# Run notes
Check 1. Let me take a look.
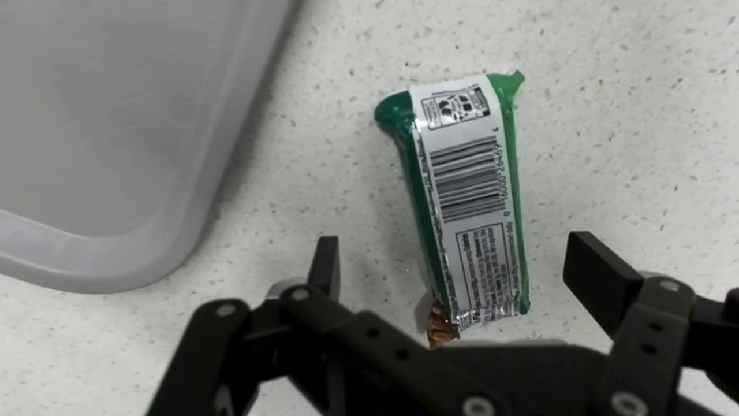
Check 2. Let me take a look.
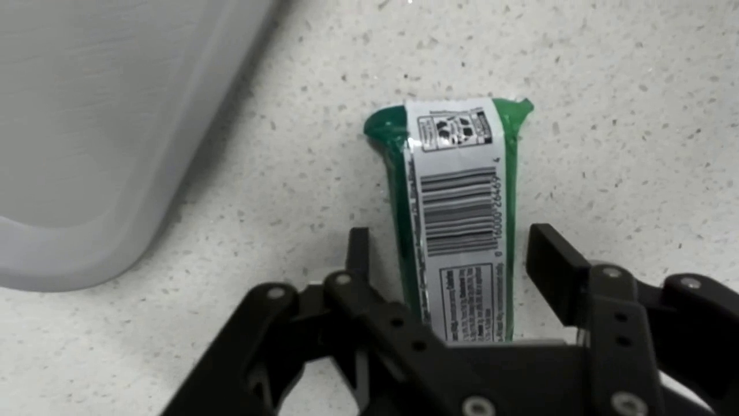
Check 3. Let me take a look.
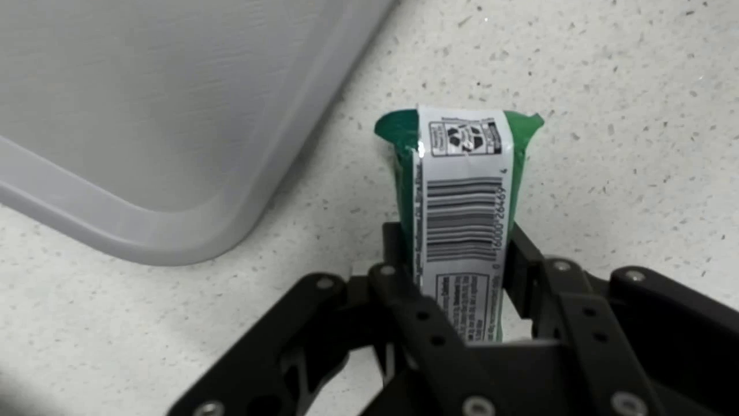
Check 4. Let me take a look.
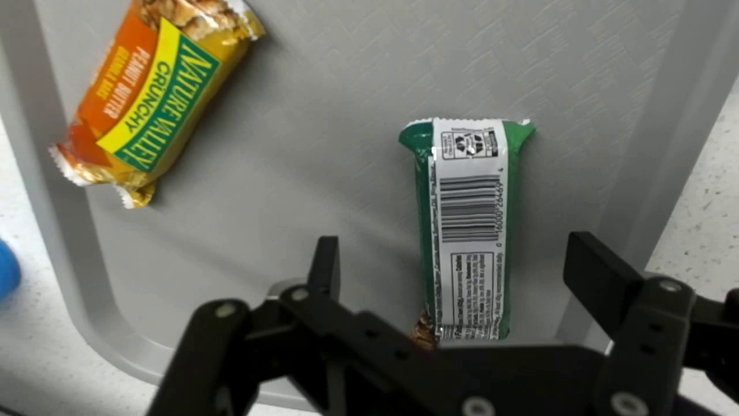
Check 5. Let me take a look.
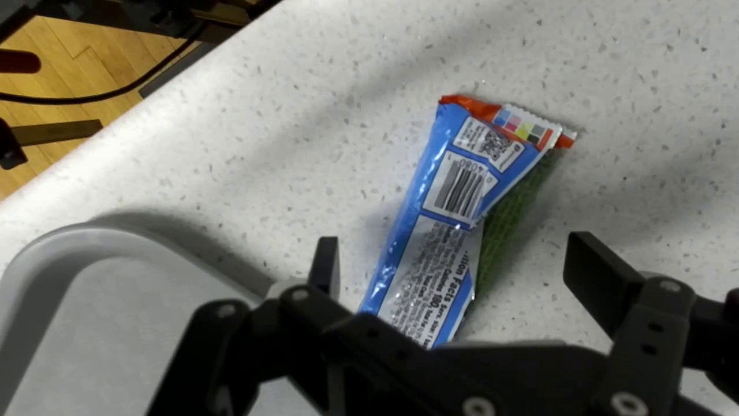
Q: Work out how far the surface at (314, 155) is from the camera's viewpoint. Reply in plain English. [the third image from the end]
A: It's about 18.3 cm away.
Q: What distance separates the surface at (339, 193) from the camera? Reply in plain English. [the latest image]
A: 17.8 cm.
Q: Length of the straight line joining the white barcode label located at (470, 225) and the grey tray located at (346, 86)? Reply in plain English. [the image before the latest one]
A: About 8.2 cm, straight-line.
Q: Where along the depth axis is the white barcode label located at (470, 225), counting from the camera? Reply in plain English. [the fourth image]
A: About 18.6 cm.
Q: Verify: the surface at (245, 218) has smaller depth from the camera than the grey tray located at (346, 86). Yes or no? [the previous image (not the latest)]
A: no
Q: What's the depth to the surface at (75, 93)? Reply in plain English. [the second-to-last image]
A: Approximately 20.4 cm.
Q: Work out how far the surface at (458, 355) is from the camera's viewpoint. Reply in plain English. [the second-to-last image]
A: It's 9.1 cm away.
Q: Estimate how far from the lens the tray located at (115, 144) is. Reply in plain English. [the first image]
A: About 17.0 cm.
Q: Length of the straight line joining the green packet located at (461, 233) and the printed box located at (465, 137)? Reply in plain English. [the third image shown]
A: Roughly 3.3 cm in a straight line.
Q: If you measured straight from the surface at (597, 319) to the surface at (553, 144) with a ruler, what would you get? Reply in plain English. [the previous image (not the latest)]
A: About 8.2 cm, straight-line.
